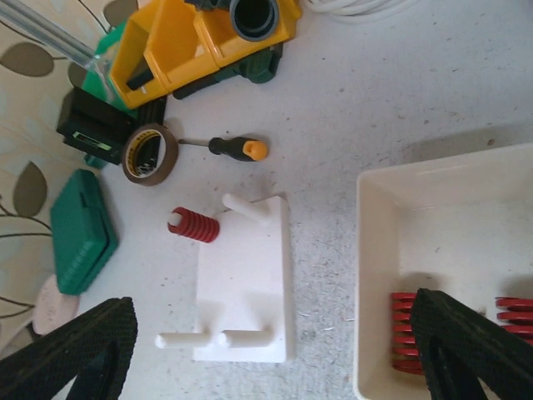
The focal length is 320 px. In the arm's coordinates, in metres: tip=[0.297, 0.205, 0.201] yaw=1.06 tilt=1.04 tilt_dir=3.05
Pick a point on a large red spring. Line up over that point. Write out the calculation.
Large red spring: at (405, 362)
Spot straight below the gripper: (418, 333)
Offset right in the picture: about -0.006 m
Offset up in the picture: about -0.018 m
Picture right, in the arm's axes = (cos(yaw), sin(yaw)) = (cos(1.06), sin(1.06)) = (0.489, 0.872)
Picture up, in the arm's axes = (-sin(yaw), cos(yaw)) = (-0.872, 0.489)
Move = offset right * picture right + offset up * picture up = -0.006 * (0.489, 0.872) + (-0.018) * (-0.872, 0.489) = (0.013, -0.014) m
New position = tip + move = (0.297, 0.205) + (0.013, -0.014) = (0.310, 0.191) m
Length of the move = sqrt(0.013^2 + (-0.014)^2) = 0.019 m
Already lined up (within 0.02 m)? 0.019 < 0.02, so yes
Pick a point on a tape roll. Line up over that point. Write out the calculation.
Tape roll: at (146, 174)
Spot straight below the gripper: (418, 333)
Offset right in the picture: about -0.343 m
Offset up in the picture: about 0.231 m
Picture right, in the arm's axes = (cos(yaw), sin(yaw)) = (cos(1.06), sin(1.06)) = (0.489, 0.872)
Picture up, in the arm's axes = (-sin(yaw), cos(yaw)) = (-0.872, 0.489)
Move = offset right * picture right + offset up * picture up = -0.343 * (0.489, 0.872) + 0.231 * (-0.872, 0.489) = (-0.369, -0.186) m
New position = tip + move = (0.297, 0.205) + (-0.369, -0.186) = (-0.072, 0.019) m
Length of the move = sqrt((-0.369)^2 + (-0.186)^2) = 0.413 m
Already lined up (within 0.02 m)? 0.413 >= 0.02, so no
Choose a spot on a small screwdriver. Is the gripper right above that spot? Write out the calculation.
Small screwdriver: at (243, 149)
Spot straight below the gripper: (418, 333)
Offset right in the picture: about -0.148 m
Offset up in the picture: about 0.200 m
Picture right, in the arm's axes = (cos(yaw), sin(yaw)) = (cos(1.06), sin(1.06)) = (0.489, 0.872)
Picture up, in the arm's axes = (-sin(yaw), cos(yaw)) = (-0.872, 0.489)
Move = offset right * picture right + offset up * picture up = -0.148 * (0.489, 0.872) + 0.200 * (-0.872, 0.489) = (-0.247, -0.031) m
New position = tip + move = (0.297, 0.205) + (-0.247, -0.031) = (0.050, 0.174) m
Length of the move = sqrt((-0.247)^2 + (-0.031)^2) = 0.249 m
Lined up (within 0.02 m)? 0.249 >= 0.02, so no
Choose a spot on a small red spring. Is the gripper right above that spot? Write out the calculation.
Small red spring: at (196, 227)
Spot straight below the gripper: (418, 333)
Offset right in the picture: about -0.195 m
Offset up in the picture: about 0.109 m
Picture right, in the arm's axes = (cos(yaw), sin(yaw)) = (cos(1.06), sin(1.06)) = (0.489, 0.872)
Picture up, in the arm's axes = (-sin(yaw), cos(yaw)) = (-0.872, 0.489)
Move = offset right * picture right + offset up * picture up = -0.195 * (0.489, 0.872) + 0.109 * (-0.872, 0.489) = (-0.190, -0.117) m
New position = tip + move = (0.297, 0.205) + (-0.190, -0.117) = (0.107, 0.088) m
Length of the move = sqrt((-0.190)^2 + (-0.117)^2) = 0.223 m
Lined up (within 0.02 m)? 0.223 >= 0.02, so no
